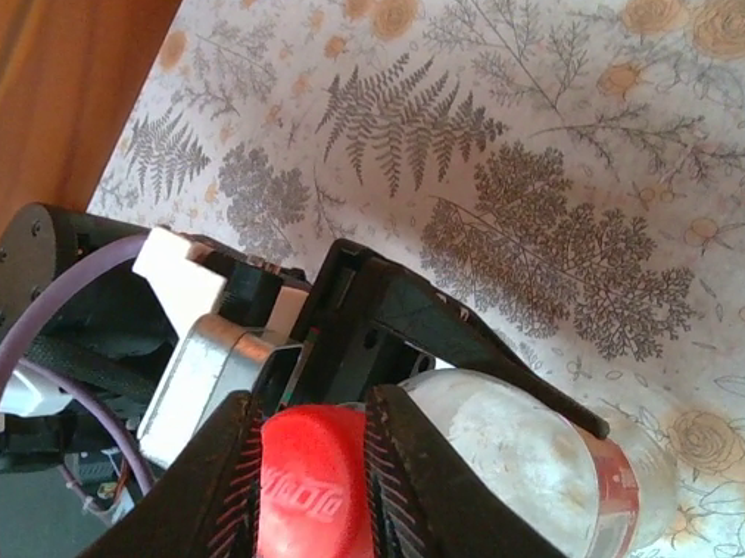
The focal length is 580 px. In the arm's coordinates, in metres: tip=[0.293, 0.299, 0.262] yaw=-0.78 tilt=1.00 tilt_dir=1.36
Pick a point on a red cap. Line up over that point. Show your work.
Red cap: pixel (314, 491)
Spot straight below the gripper: (354, 412)
Error right in the picture ≈ -0.006 m
Error up in the picture ≈ -0.013 m
Picture right, in the arm's axes = (cos(yaw), sin(yaw)) = (cos(-0.78), sin(-0.78)) = (0.711, -0.703)
Picture up, in the arm's axes = (-sin(yaw), cos(yaw)) = (0.703, 0.711)
Move = error right × picture right + error up × picture up = -0.006 × (0.711, -0.703) + (-0.013) × (0.703, 0.711) = (-0.013, -0.005) m
Target = tip + move = (0.293, 0.299) + (-0.013, -0.005) = (0.280, 0.294) m
Distance to move = √((-0.013)² + (-0.005)²) = 0.014 m
Lined up before moving (within 0.02 m)? 0.014 < 0.02, so yes
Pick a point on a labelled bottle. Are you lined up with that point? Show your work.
Labelled bottle: pixel (513, 452)
Spot straight below the gripper: (354, 412)
Error right in the picture ≈ 0.002 m
Error up in the picture ≈ -0.011 m
Picture right, in the arm's axes = (cos(yaw), sin(yaw)) = (cos(-0.78), sin(-0.78)) = (0.711, -0.703)
Picture up, in the arm's axes = (-sin(yaw), cos(yaw)) = (0.703, 0.711)
Move = error right × picture right + error up × picture up = 0.002 × (0.711, -0.703) + (-0.011) × (0.703, 0.711) = (-0.006, -0.009) m
Target = tip + move = (0.293, 0.299) + (-0.006, -0.009) = (0.287, 0.290) m
Distance to move = √((-0.006)² + (-0.009)²) = 0.011 m
Lined up (within 0.02 m)? 0.011 < 0.02, so yes
